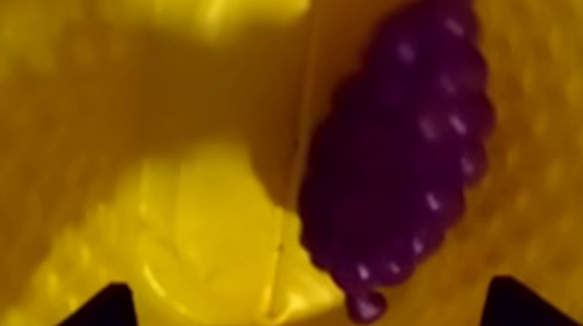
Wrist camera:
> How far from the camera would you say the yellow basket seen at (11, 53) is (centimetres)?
13.2 centimetres.
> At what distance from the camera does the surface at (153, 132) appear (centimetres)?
22.6 centimetres.
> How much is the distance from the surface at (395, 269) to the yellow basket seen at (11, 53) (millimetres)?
145 millimetres.
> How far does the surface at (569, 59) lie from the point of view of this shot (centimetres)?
17.0 centimetres.
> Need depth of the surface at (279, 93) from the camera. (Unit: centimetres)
22.7 centimetres.
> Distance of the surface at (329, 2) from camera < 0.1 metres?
No.
